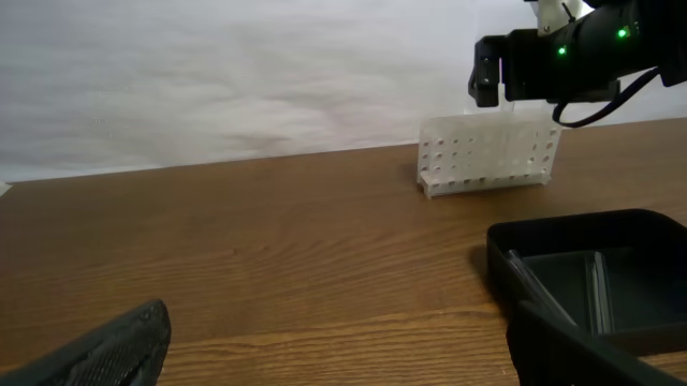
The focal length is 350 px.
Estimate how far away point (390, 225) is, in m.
0.43
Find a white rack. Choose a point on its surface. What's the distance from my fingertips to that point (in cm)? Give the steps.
Where the fingertips would meet: pixel (337, 322), depth ≈ 9.7 cm
White rack: pixel (488, 159), depth ≈ 45.8 cm
Forward = object depth - fingertip depth = 45.8 - 9.7 = 36.1 cm
Right of the fingertips ≈ 20.0 cm
Down from the fingertips ≈ -8.2 cm
Total distance = sqrt(forward^2 + right^2 + down^2) = sqrt(36.1^2 + 20.0^2 + (-8.2)^2) = 42.1 cm
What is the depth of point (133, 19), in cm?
49.9
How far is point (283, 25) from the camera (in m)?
0.52
